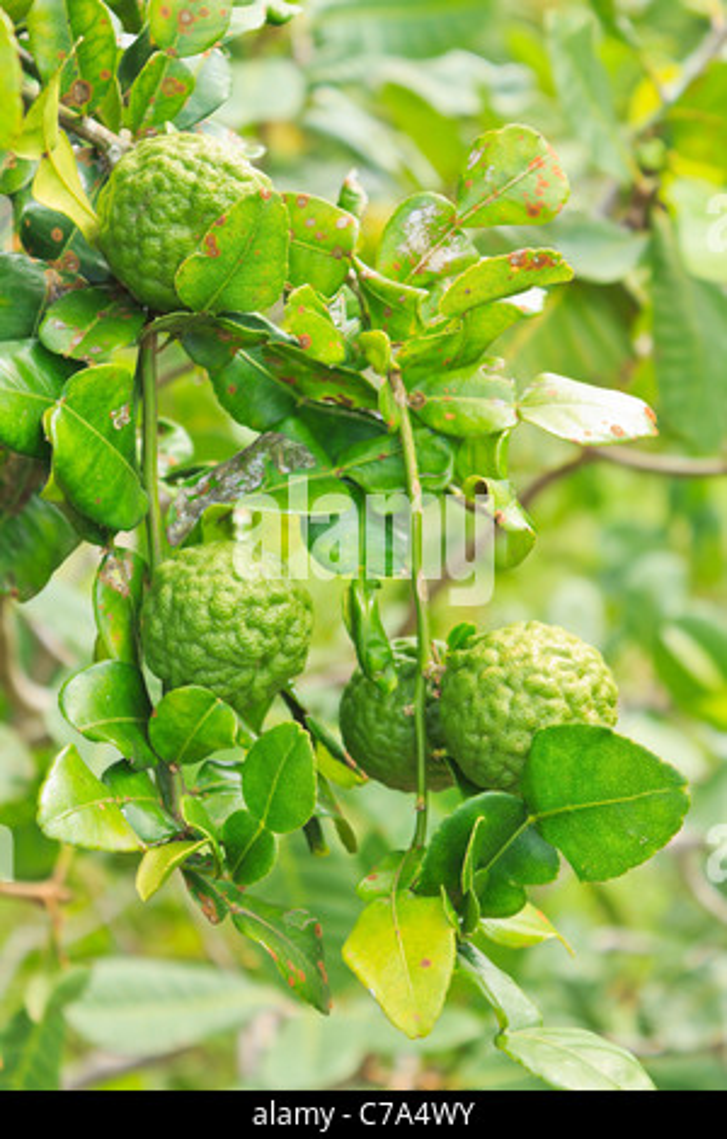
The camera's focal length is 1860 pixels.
> Taking depth into account, what's the distance between the green bumpy fruit at (519, 696) and the yellowing leaf at (405, 958)? Give it in inches. Tell me briefly.
About 3.4 inches, straight-line.
> How far does the camera sit from the yellowing leaf at (405, 958)? Give it in inches. Answer in a sentence.
That's 21.7 inches.
> In this picture, how far from the camera is the green bumpy fruit at (519, 696)? Give it in inches. Tell me briefly.
Approximately 22.5 inches.
> the depth at the spot at (117, 573)? Give it in inches. Answer in a sentence.
Its depth is about 23.2 inches.
> From the spot at (117, 573), how far is the spot at (226, 621)? Give it in inches. Answer in a sentence.
I'd say 1.6 inches.
> What's the depth to the spot at (456, 338)? Give it in inches. Tell me briefly.
Estimated at 23.6 inches.
